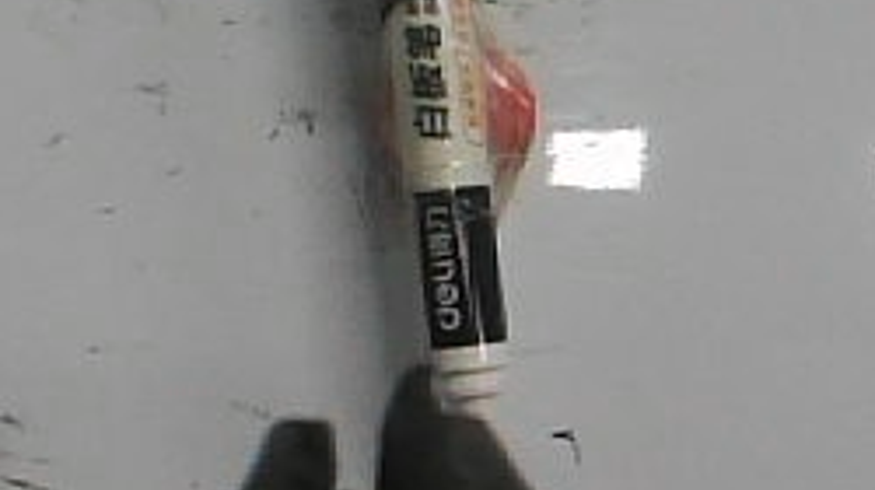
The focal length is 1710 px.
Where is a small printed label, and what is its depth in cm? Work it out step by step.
Location: (460, 260)
Edge pixels: (451, 191), (468, 344)
Apparent size = √((468 − 451)² + (344 − 191)²) = 154 px
Actual size ≈ 2.7 cm
Distance from the camera = focal length × actual size ÷ apparent size = 1710 × 2.7 ÷ 154 = 30.0 cm
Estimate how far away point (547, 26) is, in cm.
32.9
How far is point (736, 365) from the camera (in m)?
0.320
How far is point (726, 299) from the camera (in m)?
0.322
